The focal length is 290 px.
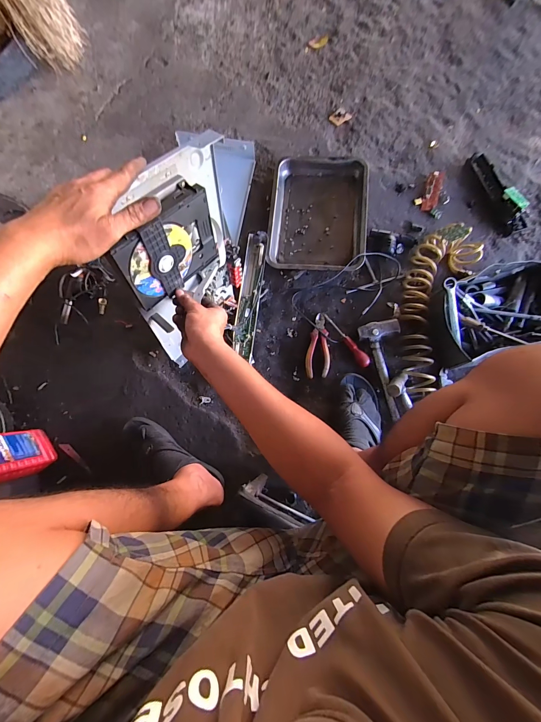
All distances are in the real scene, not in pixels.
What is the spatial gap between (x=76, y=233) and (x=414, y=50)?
127.3 centimetres

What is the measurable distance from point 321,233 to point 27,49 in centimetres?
102.6

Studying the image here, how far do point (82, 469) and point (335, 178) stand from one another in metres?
1.05

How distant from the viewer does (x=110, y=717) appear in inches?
9.49

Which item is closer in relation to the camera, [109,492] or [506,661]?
[506,661]

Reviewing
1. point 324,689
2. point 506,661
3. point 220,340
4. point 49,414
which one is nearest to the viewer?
point 506,661

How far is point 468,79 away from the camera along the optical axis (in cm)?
90.2

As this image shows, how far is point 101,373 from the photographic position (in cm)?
76.0

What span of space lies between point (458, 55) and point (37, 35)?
1.27 m

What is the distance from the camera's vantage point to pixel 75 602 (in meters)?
0.24

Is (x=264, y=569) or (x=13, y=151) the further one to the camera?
(x=13, y=151)

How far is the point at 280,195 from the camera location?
842 millimetres

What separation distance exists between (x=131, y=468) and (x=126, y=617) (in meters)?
0.46

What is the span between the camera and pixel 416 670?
166 mm

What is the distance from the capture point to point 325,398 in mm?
730

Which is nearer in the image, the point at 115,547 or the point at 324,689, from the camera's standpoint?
the point at 324,689

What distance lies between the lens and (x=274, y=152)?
2.886ft

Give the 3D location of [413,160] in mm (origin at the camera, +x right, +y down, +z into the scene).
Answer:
(432, -603, 870)

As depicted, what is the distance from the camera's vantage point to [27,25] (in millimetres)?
799

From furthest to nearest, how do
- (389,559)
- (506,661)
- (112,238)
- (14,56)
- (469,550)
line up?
(14,56), (112,238), (389,559), (469,550), (506,661)

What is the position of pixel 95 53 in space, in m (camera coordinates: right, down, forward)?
(-0.579, -1.019, 0.955)

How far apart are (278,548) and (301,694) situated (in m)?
0.21

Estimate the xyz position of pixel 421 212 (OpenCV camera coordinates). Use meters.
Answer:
(0.439, -0.431, 0.837)
